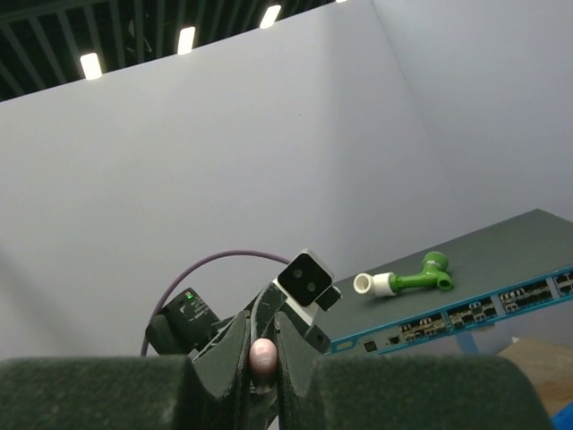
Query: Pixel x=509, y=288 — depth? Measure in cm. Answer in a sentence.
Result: The z-distance from the camera to pixel x=509, y=288 is 51.0 cm.
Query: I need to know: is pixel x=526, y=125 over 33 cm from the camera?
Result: yes
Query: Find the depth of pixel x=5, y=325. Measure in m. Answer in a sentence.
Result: Pixel x=5, y=325 is at a depth of 0.682 m.
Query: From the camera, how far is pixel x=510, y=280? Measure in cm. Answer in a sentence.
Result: Pixel x=510, y=280 lies at roughly 51.8 cm from the camera.
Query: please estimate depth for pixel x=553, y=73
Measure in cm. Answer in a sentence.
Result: Pixel x=553, y=73 is at a depth of 65.7 cm.
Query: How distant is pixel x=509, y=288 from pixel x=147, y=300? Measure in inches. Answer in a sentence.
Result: The distance separating pixel x=147, y=300 and pixel x=509, y=288 is roughly 24.5 in.
